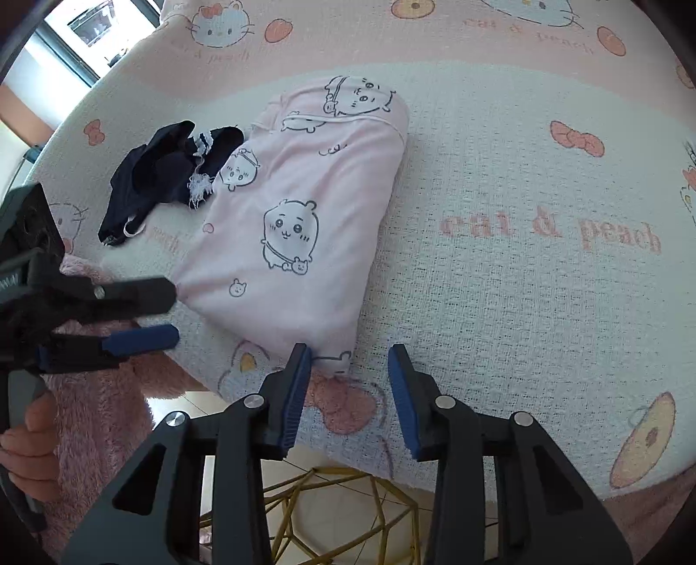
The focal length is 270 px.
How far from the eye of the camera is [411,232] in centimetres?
14.7

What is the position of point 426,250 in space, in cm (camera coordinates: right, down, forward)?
(4.3, -2.1, 14.0)

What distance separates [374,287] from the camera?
0.143m

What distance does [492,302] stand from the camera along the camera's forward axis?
4.66 inches

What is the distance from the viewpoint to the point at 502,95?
0.163 m

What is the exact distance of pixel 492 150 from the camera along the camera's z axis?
0.486 feet

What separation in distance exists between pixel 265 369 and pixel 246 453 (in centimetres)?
9.7

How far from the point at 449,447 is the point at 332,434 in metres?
0.081

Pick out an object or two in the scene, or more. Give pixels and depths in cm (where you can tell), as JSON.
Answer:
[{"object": "folded pink garment", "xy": [305, 226], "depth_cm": 13.3}, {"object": "blanket", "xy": [522, 283], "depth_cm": 11.5}, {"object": "navy garment", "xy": [165, 174]}]

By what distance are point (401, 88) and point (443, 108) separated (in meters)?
0.058

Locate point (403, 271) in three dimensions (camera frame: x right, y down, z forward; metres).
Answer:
(0.029, -0.010, 0.140)

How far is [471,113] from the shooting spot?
167 mm

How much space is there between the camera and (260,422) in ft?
0.233

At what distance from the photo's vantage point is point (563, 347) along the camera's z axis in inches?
3.81

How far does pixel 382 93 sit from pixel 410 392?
0.162m

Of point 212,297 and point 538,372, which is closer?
point 538,372

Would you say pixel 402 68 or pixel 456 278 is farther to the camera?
pixel 402 68
